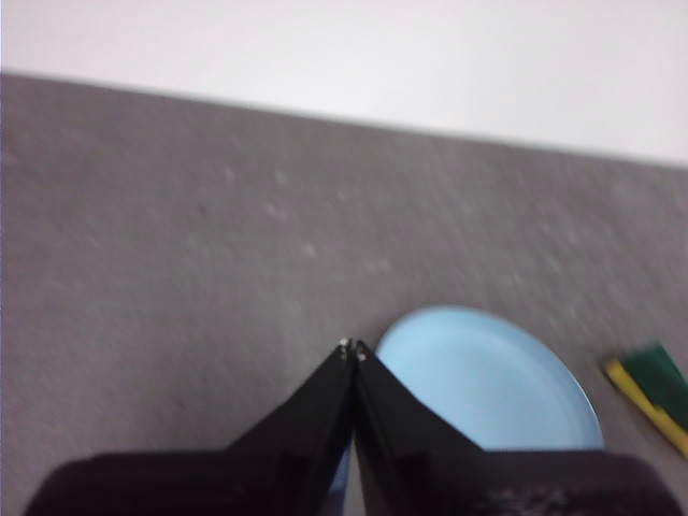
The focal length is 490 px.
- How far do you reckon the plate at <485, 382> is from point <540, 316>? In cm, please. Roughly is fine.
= 14
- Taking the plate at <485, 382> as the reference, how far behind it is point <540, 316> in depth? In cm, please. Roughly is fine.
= 10
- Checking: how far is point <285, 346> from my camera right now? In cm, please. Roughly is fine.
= 44
